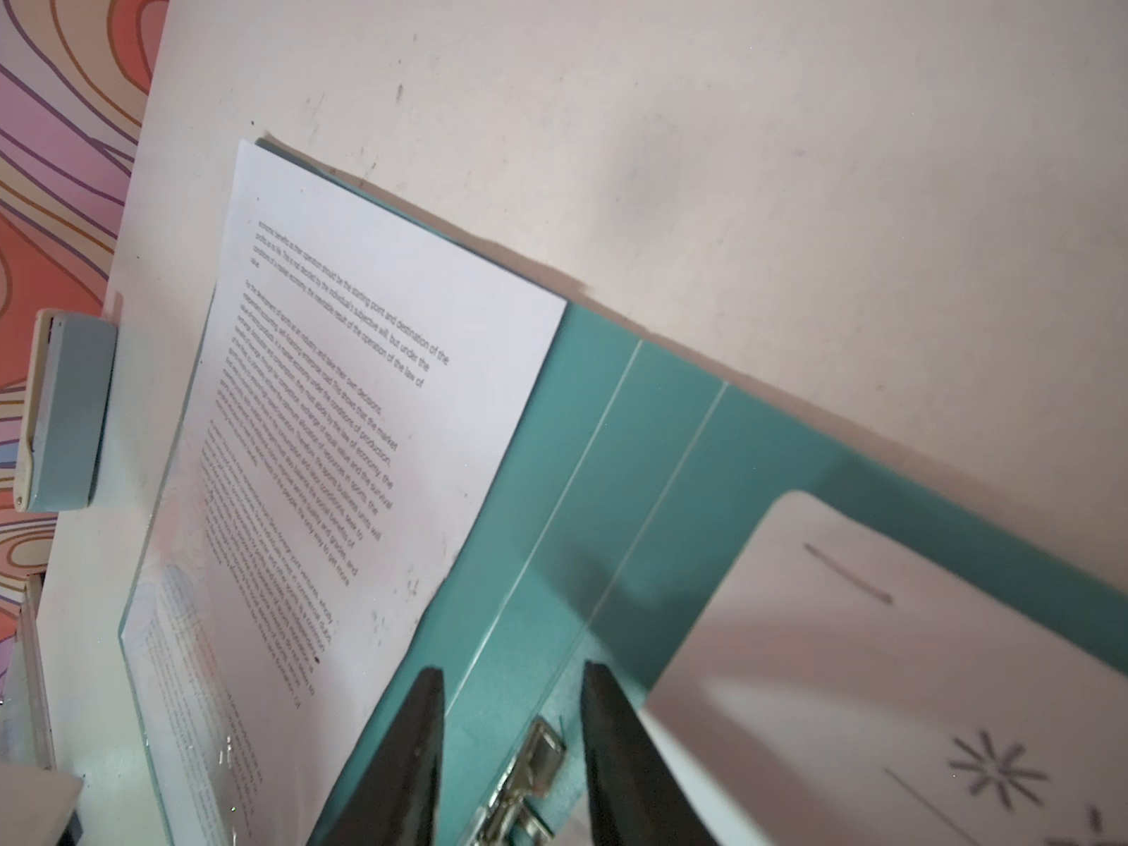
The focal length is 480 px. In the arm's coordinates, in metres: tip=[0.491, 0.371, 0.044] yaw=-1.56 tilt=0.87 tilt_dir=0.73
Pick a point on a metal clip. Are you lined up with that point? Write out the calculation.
Metal clip: pixel (529, 777)
Going straight down, the gripper lands at: (562, 661)
Gap right in the image ~ -0.009 m
Gap up in the image ~ -0.027 m
Image right, in the arm's axes = (cos(yaw), sin(yaw)) = (cos(-1.56), sin(-1.56)) = (0.011, -1.000)
Image up, in the arm's axes = (-sin(yaw), cos(yaw)) = (1.000, 0.011)
Move = gap right * image right + gap up * image up = -0.009 * (0.011, -1.000) + (-0.027) * (1.000, 0.011) = (-0.027, 0.009) m
New position = tip + move = (0.491, 0.371) + (-0.027, 0.009) = (0.464, 0.380) m
Distance to move = sqrt((-0.027)**2 + 0.009**2) = 0.028 m
Lined up (within 0.02 m)? 0.028 >= 0.02, so no
